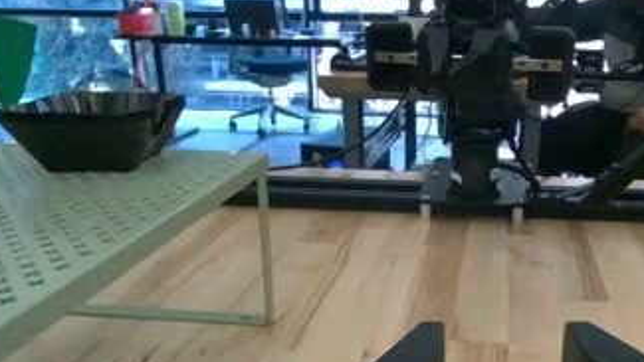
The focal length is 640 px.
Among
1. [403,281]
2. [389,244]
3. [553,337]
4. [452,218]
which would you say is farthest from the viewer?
[452,218]

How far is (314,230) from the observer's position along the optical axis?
730mm

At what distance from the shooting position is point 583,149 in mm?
2269

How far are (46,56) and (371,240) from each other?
15.453 feet

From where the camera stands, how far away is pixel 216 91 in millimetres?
4675

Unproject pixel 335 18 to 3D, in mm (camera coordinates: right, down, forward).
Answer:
(115, -1052, 4369)

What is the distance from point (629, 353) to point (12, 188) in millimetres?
397

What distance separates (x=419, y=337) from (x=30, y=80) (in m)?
5.066

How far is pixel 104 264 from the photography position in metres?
0.300

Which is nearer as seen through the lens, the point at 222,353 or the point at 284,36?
the point at 222,353

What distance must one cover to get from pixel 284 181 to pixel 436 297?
36.5cm

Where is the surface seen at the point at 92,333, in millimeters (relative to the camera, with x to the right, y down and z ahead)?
(-174, 120, 529)

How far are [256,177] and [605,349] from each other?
1.270ft

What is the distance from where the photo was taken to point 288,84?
4462mm

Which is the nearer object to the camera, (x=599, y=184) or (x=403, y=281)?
(x=403, y=281)

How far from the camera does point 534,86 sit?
56.5 cm

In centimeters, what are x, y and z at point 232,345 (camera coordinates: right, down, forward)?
(-6.5, 12.4, 49.3)

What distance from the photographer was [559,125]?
7.400 feet

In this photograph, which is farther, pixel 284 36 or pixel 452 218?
pixel 284 36

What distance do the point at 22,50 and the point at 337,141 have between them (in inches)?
104.94

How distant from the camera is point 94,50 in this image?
15.814 feet

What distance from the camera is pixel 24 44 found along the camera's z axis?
184.72 inches

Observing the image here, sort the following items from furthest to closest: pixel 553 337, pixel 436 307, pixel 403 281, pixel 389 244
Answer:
pixel 389 244
pixel 403 281
pixel 436 307
pixel 553 337
